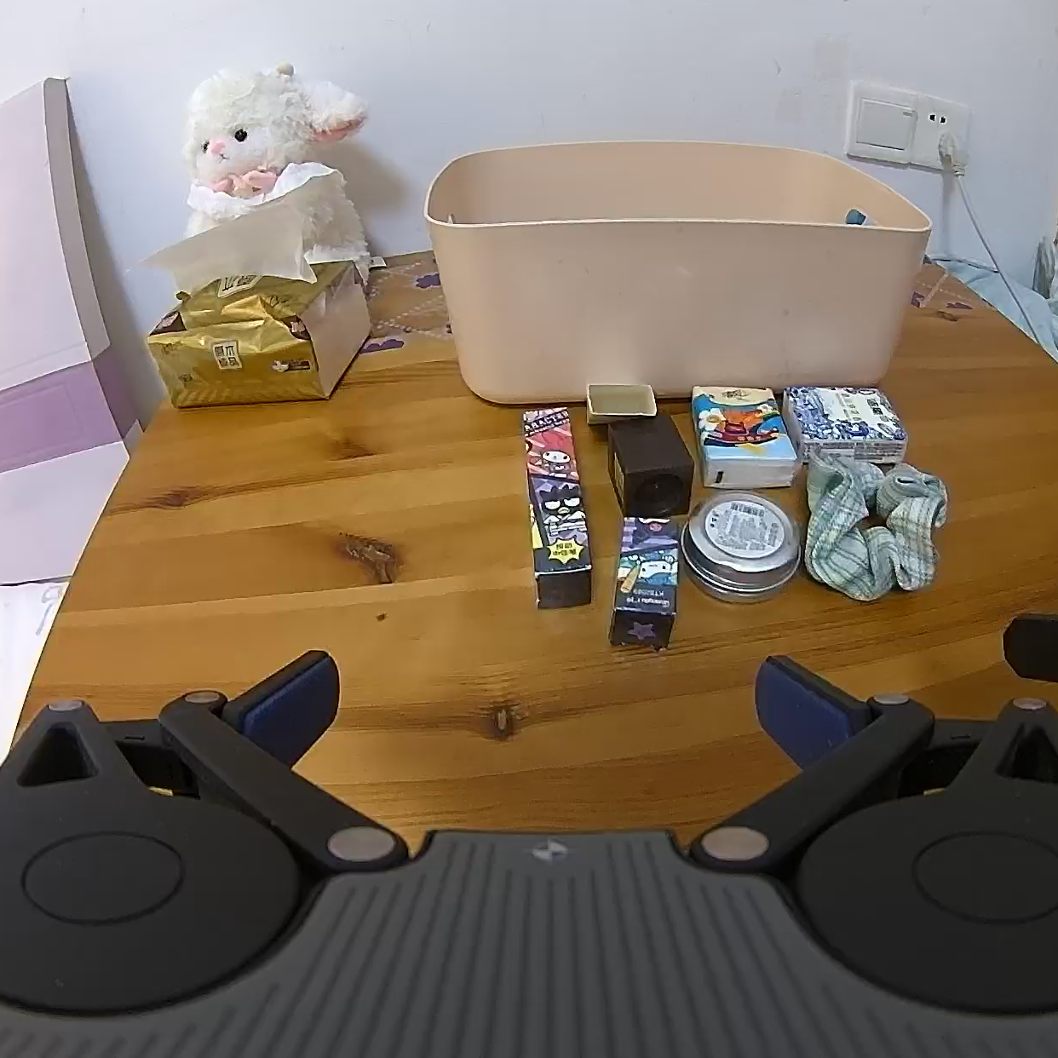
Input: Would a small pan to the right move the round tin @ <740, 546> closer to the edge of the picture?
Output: no
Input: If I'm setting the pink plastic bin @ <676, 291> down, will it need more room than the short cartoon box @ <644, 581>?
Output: yes
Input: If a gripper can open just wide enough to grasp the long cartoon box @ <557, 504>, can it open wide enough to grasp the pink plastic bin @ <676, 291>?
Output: no
